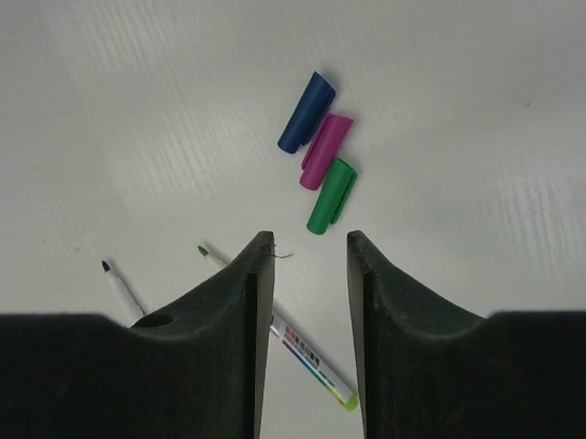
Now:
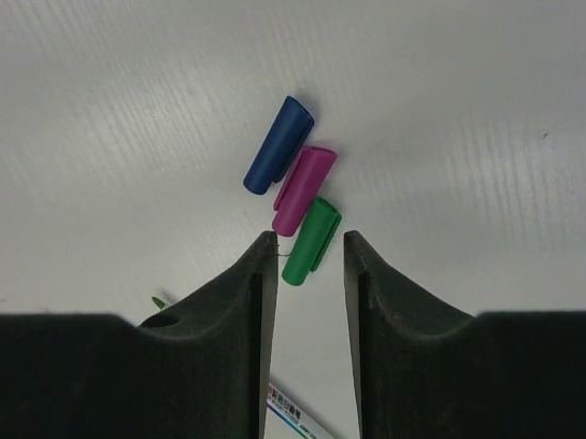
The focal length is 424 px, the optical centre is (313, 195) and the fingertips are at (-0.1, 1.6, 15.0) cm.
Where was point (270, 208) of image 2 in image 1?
[298, 167]
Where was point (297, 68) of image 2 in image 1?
[322, 49]
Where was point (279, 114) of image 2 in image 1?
[306, 88]
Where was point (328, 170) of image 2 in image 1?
[345, 135]
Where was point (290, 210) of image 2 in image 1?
[314, 169]
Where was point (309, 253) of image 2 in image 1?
[329, 207]
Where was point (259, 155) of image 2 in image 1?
[290, 122]
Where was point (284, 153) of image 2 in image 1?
[310, 119]
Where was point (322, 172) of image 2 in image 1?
[340, 137]
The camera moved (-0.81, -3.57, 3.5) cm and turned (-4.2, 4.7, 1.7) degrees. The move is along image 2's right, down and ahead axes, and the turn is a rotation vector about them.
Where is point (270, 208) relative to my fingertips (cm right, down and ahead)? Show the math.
Match in image 1: (298, 167)
Lens distortion: small
With the camera's turn undone = (298, 167) rotated by (4.2, -4.7, -1.7) degrees = (261, 136)
Shift in y = 136 - 208 = -72 px
Pixels from centre = 136 - 195 = -59 px
Depth = (focal length × move down - pixels from centre × move ahead) / shift = (424 × (-3.57) - (-59) × 3.5) / (-72) = (-1513.68 - (-206.5)) / (-72) = -1307.18 / (-72) = 18.2 cm
Right of the camera = (x - centre x) × depth / focal length = (270 - 313) × 18.2 / 424 = -1.8 cm
Down from the camera = (y - centre y) × depth / focal length = (208 - 195) × 18.2 / 424 = 0.6 cm
From the fingertips = (right, down, depth) - fingertips = (-1.8, 0.6, 18.2) - (-0.1, 1.6, 15.0) = (-1.7, -1.0, 3.2) cm
Between the fingers? no
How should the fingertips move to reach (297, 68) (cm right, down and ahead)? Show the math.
Match in image 1: (322, 49)
Lens distortion: small
With the camera's turn undone = (322, 49) rotated by (4.2, -4.7, -1.7) degrees = (282, 13)
Shift in y = 13 - 68 = -55 px
Pixels from centre = 13 - 195 = -182 px
Depth = (focal length × move down - pixels from centre × move ahead) / shift = (424 × (-3.57) - (-182) × 3.5) / (-55) = (-1513.68 - (-637)) / (-55) = -876.68 / (-55) = 15.9 cm
Right of the camera = (x - centre x) × depth / focal length = (297 - 313) × 15.9 / 424 = -0.6 cm
Down from the camera = (y - centre y) × depth / focal length = (68 - 195) × 15.9 / 424 = -4.8 cm
From the fingertips = (right, down, depth) - fingertips = (-0.6, -4.8, 15.9) - (-0.1, 1.6, 15.0) = (-0.5, -6.4, 0.9) cm
Between the fingers? no
